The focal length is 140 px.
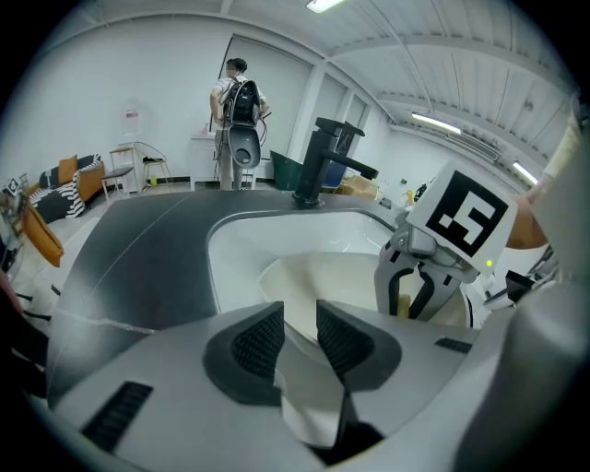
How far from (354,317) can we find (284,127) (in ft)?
10.614

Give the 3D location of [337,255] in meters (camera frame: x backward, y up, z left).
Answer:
(-0.353, -0.058, -0.106)

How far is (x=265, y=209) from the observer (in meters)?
0.237

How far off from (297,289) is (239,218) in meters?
0.170

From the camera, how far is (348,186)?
8.381 ft

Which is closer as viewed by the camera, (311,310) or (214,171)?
(311,310)

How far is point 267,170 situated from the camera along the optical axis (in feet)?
8.291

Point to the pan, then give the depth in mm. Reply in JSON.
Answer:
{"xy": [324, 277], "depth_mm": 317}

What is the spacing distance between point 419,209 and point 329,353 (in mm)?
136

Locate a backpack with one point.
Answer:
(239, 93)

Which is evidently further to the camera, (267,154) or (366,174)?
(267,154)

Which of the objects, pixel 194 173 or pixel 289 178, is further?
pixel 289 178

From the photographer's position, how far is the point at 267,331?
8.4cm

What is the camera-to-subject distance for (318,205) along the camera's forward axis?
0.321 metres

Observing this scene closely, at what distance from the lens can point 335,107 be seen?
2.554 metres

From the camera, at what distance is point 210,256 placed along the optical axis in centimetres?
14.3

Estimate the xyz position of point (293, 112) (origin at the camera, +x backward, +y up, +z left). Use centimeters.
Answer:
(-228.4, 247.9, 7.9)

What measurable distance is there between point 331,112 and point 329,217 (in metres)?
3.700

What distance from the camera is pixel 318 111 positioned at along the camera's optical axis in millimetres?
2468
